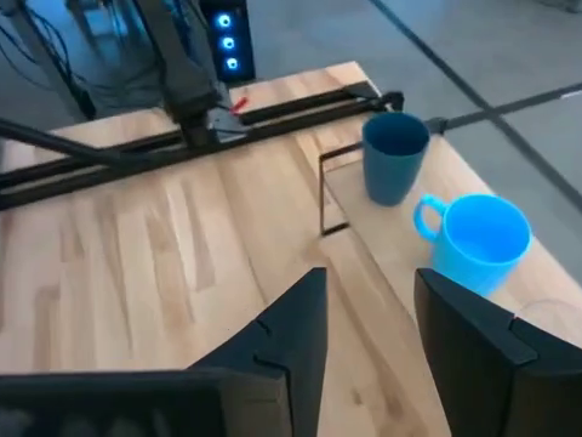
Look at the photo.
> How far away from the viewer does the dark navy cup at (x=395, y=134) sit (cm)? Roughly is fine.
49
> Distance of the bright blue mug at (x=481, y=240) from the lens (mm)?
434
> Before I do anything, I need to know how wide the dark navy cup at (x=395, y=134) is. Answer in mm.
66
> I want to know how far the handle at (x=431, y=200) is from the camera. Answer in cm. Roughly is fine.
42
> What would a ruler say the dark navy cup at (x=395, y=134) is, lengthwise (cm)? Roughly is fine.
11
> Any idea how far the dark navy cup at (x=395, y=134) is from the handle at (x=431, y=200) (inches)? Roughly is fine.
5
